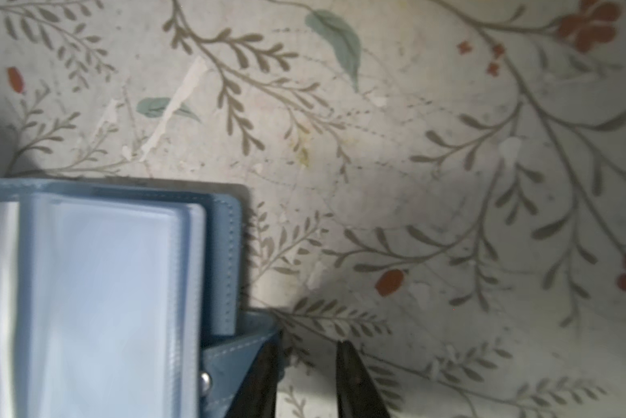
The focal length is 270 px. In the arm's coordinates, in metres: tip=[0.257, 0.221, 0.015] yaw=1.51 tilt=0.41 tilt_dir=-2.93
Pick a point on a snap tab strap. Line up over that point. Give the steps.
Snap tab strap: pixel (236, 354)
Spot straight below the gripper: (314, 347)
Gap right in the image ~ -0.026 m
Gap up in the image ~ 0.001 m
Image right, in the arm's axes = (cos(yaw), sin(yaw)) = (cos(1.51), sin(1.51)) = (0.061, 0.998)
Image up, in the arm's axes = (-sin(yaw), cos(yaw)) = (-0.998, 0.061)
Move = gap right * image right + gap up * image up = -0.026 * (0.061, 0.998) + 0.001 * (-0.998, 0.061) = (-0.003, -0.026) m
New position = tip + move = (0.257, 0.221) + (-0.003, -0.026) = (0.254, 0.195) m
Distance to move = sqrt((-0.003)**2 + (-0.026)**2) = 0.026 m
Lined up before the move (within 0.02 m)? 0.026 >= 0.02, so no
